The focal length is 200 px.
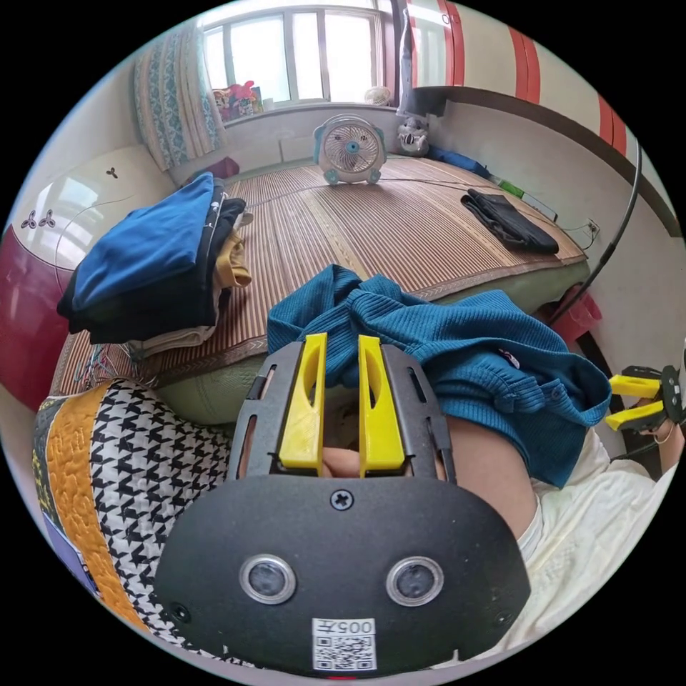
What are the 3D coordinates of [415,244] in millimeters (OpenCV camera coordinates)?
(180, -261, 455)

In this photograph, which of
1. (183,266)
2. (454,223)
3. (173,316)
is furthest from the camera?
(454,223)

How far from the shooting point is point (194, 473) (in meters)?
0.22

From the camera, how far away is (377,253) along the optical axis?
1.423ft

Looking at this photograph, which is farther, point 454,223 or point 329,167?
point 329,167

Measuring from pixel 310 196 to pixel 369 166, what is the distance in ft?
1.01

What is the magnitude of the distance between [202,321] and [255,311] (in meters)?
0.11

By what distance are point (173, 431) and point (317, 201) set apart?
76.1 centimetres

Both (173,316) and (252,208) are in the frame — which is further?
(252,208)

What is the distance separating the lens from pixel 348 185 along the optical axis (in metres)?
0.70

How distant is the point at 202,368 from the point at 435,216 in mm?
764

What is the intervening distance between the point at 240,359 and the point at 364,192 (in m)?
0.75

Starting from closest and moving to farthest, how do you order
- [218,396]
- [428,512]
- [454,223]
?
[428,512]
[218,396]
[454,223]

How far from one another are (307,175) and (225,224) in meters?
0.89

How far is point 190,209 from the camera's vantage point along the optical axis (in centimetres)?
23.8

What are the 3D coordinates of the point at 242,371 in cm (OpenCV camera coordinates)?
(-17.1, 4.1, 31.0)

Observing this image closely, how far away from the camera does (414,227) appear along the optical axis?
0.50 meters

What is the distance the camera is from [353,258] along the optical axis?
1.378 ft

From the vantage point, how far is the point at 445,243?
0.46 metres

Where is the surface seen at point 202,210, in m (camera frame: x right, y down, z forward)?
(-0.246, -0.235, 0.246)

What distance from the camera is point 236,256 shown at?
361mm

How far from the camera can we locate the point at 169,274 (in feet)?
0.61

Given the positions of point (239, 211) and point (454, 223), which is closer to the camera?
point (239, 211)
